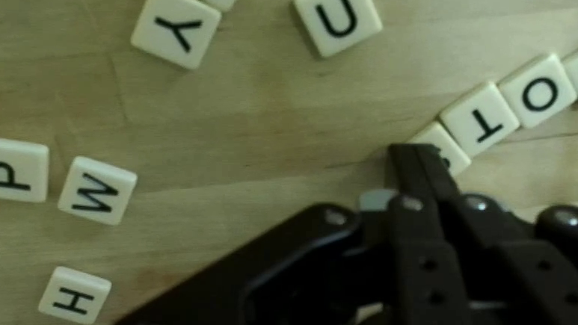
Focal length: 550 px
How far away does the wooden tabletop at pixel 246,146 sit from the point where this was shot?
~16.8 centimetres.

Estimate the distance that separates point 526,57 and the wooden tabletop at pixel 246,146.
~8.8 centimetres.

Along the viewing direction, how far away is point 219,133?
~16.5 centimetres.

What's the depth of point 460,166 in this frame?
~17.4 centimetres.

